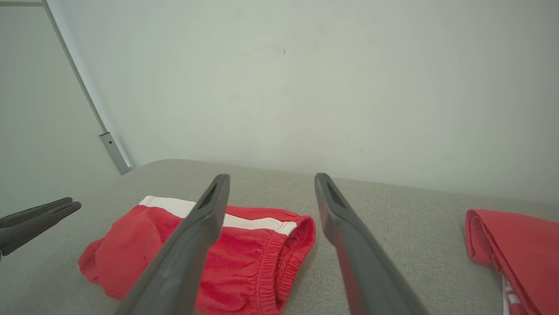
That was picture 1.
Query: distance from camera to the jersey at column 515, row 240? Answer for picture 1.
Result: about 205mm
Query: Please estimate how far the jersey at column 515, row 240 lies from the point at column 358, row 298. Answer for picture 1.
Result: about 268mm
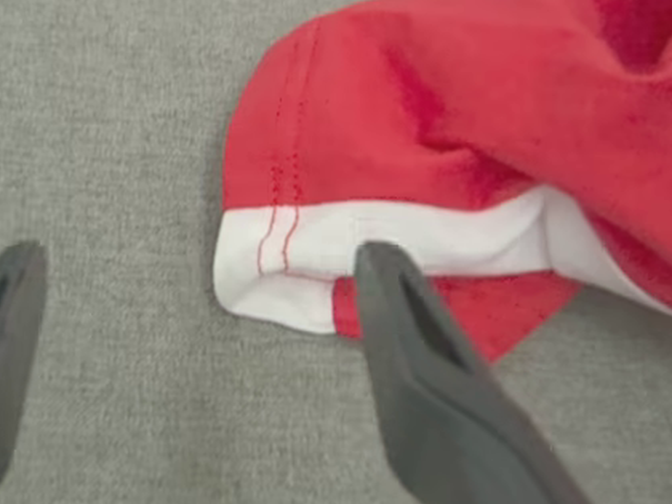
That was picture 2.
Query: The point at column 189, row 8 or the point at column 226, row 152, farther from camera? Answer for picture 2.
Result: the point at column 189, row 8
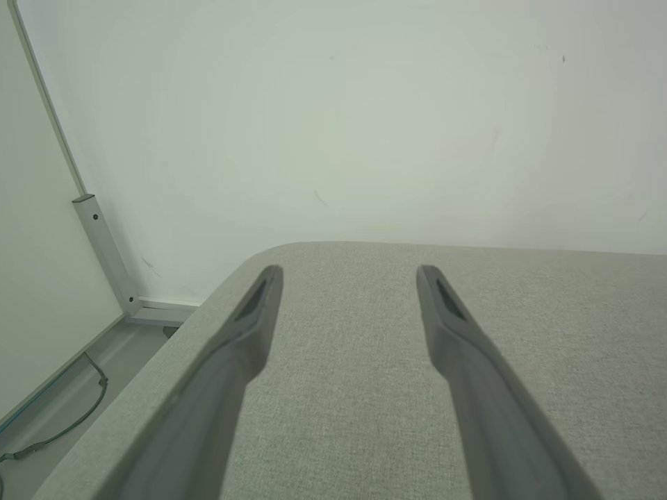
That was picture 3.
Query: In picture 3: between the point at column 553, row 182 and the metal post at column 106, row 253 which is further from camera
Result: the metal post at column 106, row 253
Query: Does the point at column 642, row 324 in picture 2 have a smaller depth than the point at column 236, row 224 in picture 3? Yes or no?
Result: yes
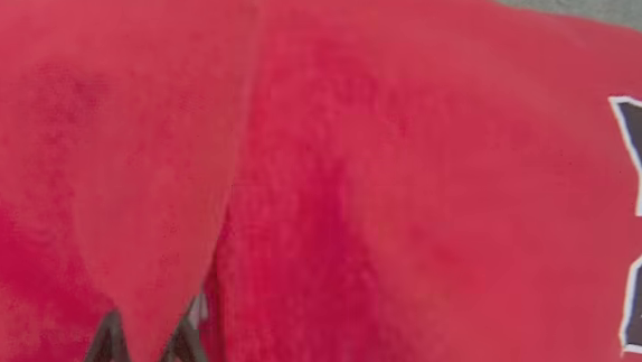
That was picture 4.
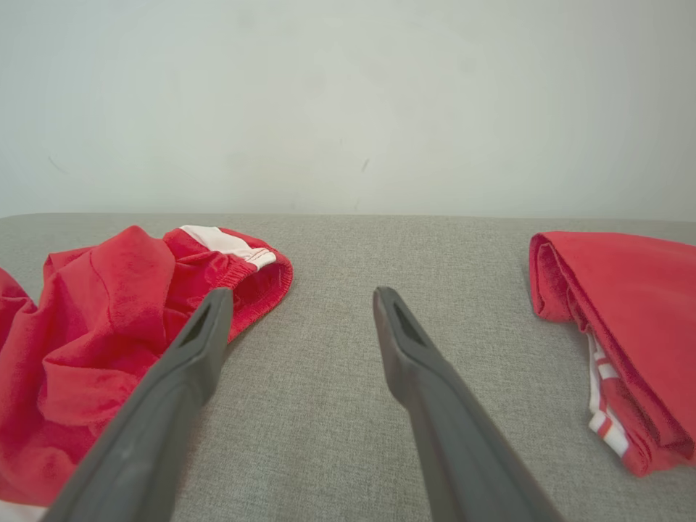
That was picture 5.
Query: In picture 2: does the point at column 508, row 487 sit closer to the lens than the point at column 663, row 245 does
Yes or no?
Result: yes
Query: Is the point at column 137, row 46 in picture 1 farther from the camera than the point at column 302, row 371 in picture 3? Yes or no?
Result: yes
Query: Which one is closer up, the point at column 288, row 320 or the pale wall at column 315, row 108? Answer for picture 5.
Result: the point at column 288, row 320
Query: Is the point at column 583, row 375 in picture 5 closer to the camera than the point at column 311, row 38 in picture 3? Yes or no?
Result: yes
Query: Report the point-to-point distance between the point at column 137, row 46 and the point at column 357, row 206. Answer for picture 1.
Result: about 786mm
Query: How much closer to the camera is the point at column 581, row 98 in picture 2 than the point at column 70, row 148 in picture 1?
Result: 661mm
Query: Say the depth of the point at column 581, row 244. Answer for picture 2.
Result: about 169mm
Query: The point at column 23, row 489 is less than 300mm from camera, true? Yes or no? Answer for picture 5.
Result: yes
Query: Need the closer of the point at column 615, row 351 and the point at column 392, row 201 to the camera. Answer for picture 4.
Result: the point at column 392, row 201
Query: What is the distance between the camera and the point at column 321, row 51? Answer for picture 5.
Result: about 416mm
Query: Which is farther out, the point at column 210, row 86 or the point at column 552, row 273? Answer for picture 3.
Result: the point at column 210, row 86
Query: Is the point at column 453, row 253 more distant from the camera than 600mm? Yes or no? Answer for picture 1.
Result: no
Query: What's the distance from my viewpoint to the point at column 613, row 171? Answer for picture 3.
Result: about 506mm
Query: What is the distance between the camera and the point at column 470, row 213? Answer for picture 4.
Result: about 184mm
